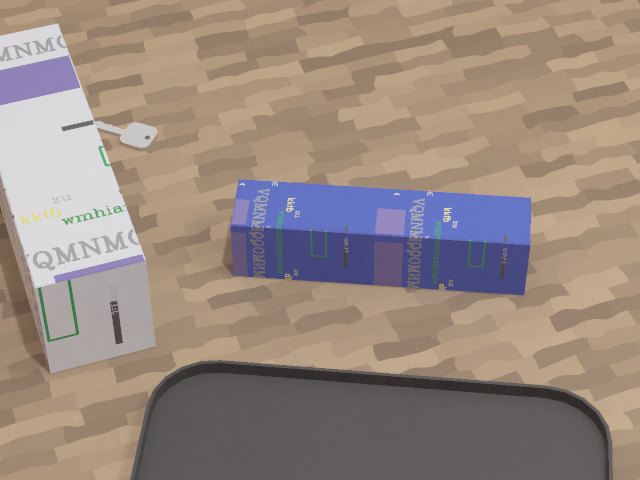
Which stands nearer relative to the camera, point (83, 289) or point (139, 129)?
point (83, 289)

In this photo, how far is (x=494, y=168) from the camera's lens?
111.0 cm

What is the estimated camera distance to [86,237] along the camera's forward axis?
96.4 centimetres

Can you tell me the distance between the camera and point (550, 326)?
1.02 metres

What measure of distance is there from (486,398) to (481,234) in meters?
0.10

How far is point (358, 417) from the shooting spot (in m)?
0.97

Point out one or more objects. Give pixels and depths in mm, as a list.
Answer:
- key (132, 135): 1128 mm

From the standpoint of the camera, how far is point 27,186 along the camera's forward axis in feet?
3.26

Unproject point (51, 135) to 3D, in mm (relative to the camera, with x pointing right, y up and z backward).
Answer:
(-160, 62, -1023)

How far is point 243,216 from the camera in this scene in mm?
1017

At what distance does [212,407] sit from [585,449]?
0.21 m

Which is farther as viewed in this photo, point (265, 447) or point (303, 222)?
point (303, 222)

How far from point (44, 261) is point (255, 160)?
0.684ft

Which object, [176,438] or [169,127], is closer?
[176,438]

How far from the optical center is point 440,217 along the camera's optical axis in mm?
1016

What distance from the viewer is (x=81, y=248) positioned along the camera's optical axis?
959mm

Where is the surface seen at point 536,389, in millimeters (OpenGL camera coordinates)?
(123, -85, -970)

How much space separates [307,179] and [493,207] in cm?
14.0
